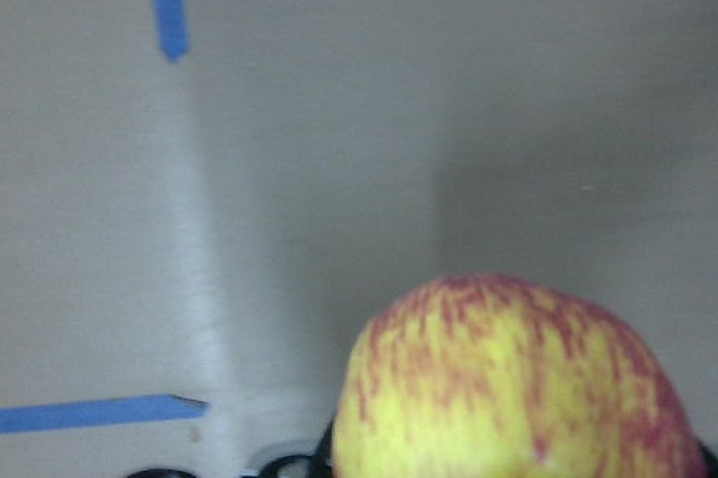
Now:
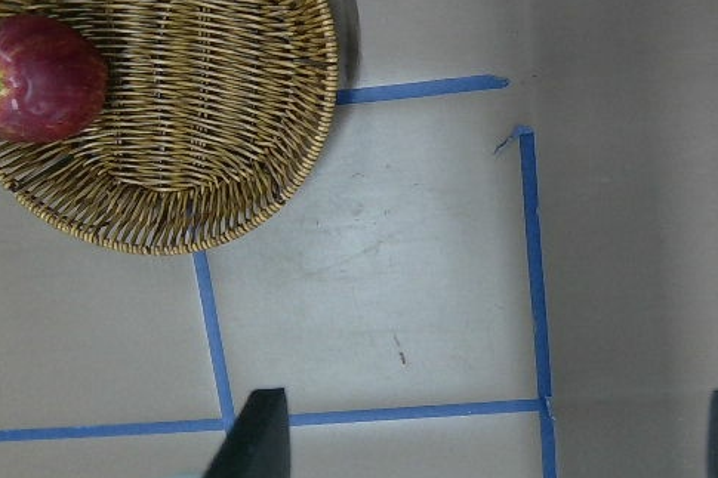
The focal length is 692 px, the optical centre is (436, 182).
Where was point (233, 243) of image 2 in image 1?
out of view
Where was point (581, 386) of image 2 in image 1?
out of view
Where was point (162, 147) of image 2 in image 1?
out of view
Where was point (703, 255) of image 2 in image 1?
out of view
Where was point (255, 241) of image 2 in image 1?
out of view
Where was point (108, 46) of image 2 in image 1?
out of view
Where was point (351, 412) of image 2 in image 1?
out of view
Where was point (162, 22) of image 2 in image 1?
out of view
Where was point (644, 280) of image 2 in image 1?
out of view
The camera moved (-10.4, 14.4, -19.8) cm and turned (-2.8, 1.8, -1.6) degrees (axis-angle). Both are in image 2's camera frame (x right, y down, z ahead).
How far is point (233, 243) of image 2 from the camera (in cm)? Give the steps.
In image 1: out of view, so can't triangulate
Depth by eye ≈ 47.9 cm
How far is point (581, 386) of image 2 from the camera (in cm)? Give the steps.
In image 1: out of view, so can't triangulate
Depth by eye ≈ 48.9 cm
